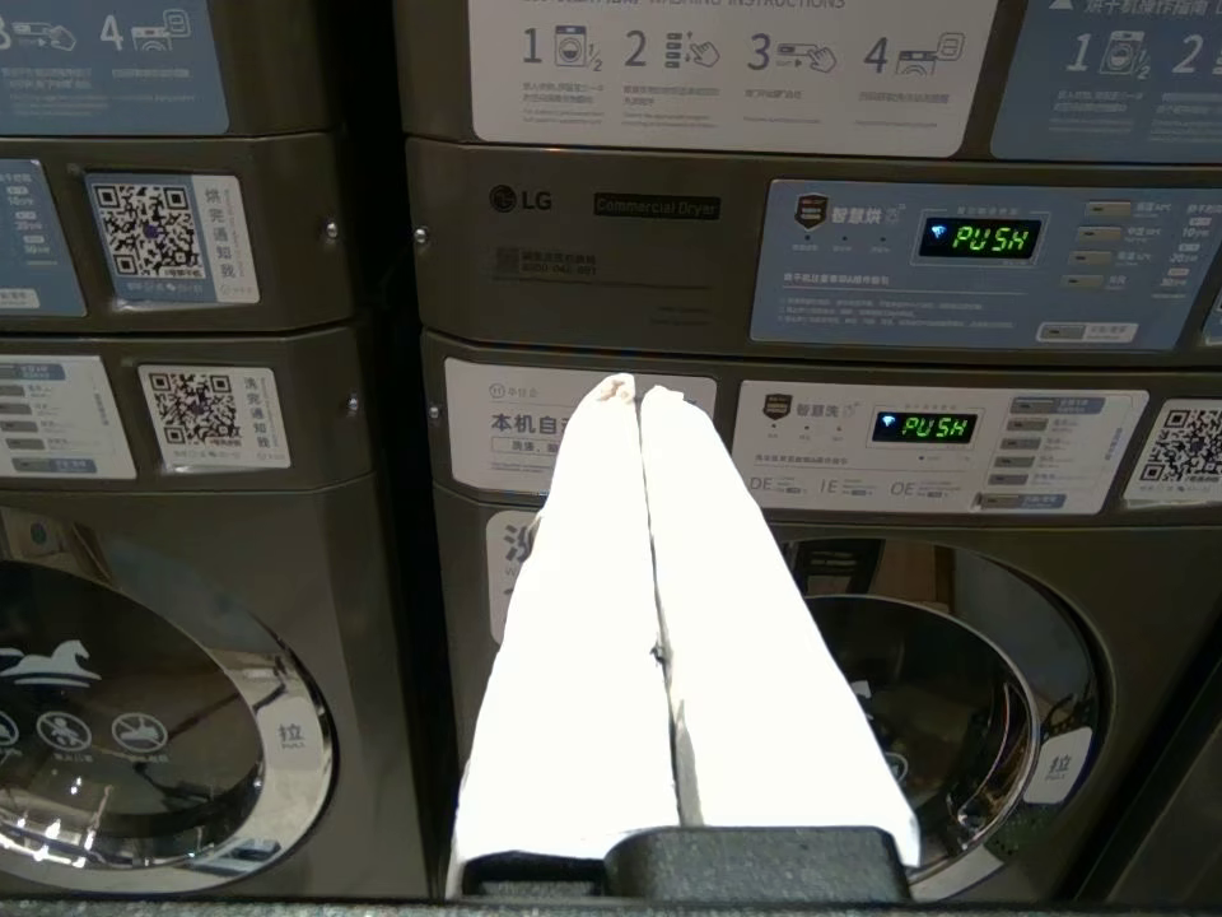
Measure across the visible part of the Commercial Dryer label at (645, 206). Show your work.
Actual size ≈ 7.7 cm
Edge pixels: (593, 204), (719, 209)
Size in pixels = √((719 - 593)² + (209 - 204)²) = 126 px
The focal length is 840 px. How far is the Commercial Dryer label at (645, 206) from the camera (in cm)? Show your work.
Depth = focal length · actual size / size in pixels = 840 · 7.7 / 126 = 51.3 cm
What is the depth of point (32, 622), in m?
0.771
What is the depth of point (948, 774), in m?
0.804
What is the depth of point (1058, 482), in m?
0.606
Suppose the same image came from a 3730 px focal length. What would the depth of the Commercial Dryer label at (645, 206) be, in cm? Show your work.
Depth = focal length · actual size / size in pixels = 3730 · 7.7 / 126 = 227.9 cm
